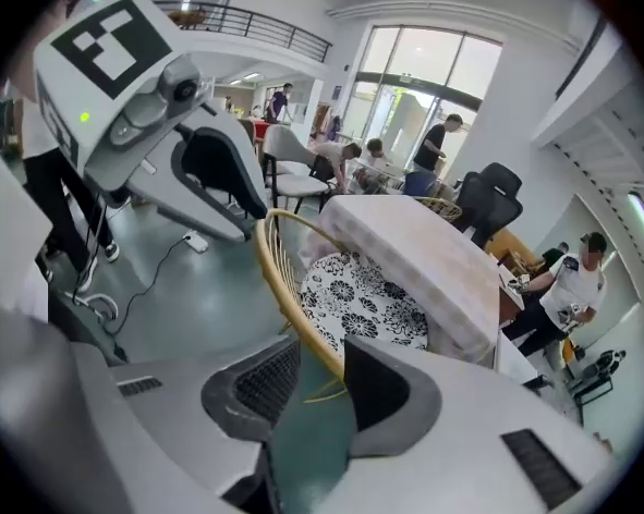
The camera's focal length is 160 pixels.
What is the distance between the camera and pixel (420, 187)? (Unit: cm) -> About 157 centimetres.
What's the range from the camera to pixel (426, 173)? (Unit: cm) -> About 159 centimetres.
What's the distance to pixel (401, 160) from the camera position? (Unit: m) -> About 2.99 metres.
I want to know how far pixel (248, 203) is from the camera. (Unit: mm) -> About 144 millimetres.
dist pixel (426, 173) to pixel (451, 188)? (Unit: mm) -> About 1572 millimetres.
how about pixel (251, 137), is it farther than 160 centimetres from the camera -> Nope.
